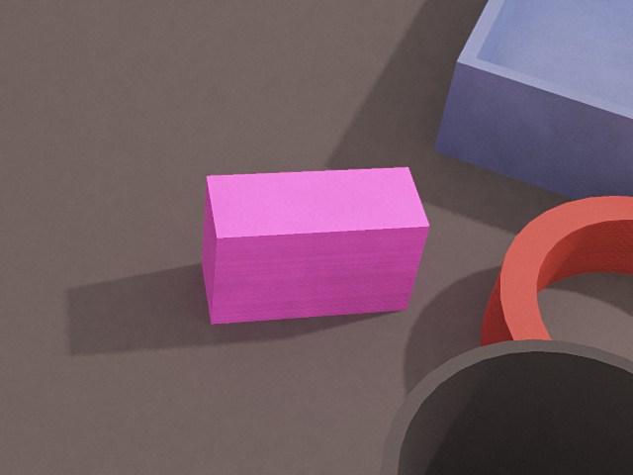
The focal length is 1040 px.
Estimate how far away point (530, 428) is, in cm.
21.9
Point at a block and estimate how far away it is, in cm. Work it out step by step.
Position in the image: (311, 243)
Endpoints: (203, 250), (424, 240)
Apparent size = sqrt((424 - 203)^2 + (250 - 240)^2) = 221 px
True size: about 6.4 cm
Depth = focal length * true size / apparent size = 1040 * 6.4 / 221 = 30.1 cm
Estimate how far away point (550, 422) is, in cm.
21.7
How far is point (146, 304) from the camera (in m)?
0.304
